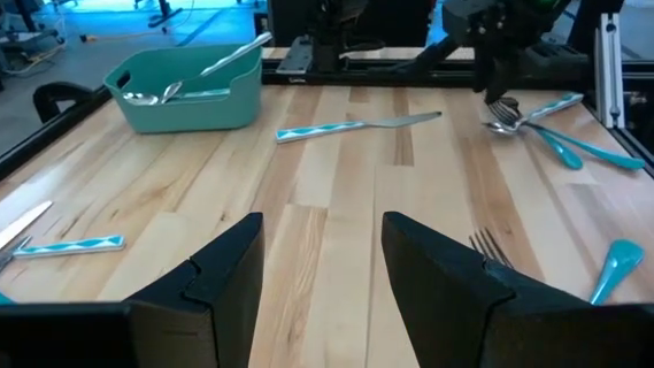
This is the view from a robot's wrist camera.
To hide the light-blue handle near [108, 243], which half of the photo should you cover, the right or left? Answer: left
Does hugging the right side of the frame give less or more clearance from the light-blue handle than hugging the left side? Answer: more
